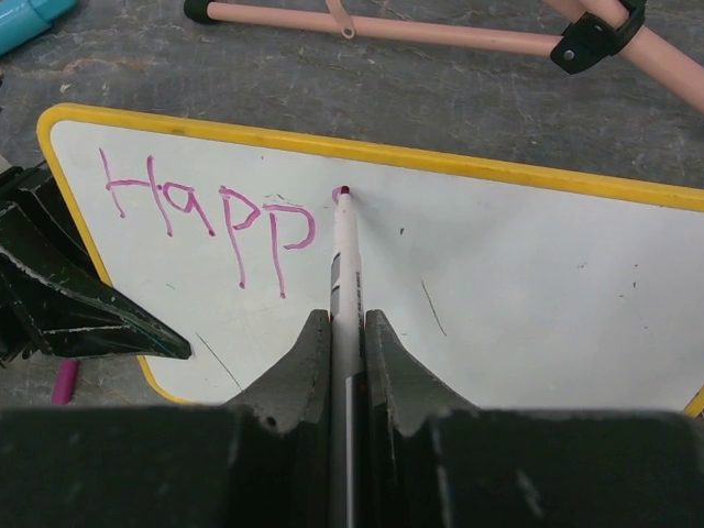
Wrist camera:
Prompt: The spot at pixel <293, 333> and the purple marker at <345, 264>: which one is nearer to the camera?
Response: The purple marker at <345, 264> is the nearer one.

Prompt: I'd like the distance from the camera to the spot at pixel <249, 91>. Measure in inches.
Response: About 15.4 inches from the camera.

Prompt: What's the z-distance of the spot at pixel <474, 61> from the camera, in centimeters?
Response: 36.8 centimeters or so.

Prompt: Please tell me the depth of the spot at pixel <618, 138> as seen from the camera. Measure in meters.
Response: 0.340 meters or so.

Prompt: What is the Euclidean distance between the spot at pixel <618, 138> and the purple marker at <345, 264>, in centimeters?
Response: I'd say 28.8 centimeters.

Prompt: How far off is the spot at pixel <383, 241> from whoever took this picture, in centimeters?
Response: The spot at pixel <383, 241> sits about 19.4 centimeters away.

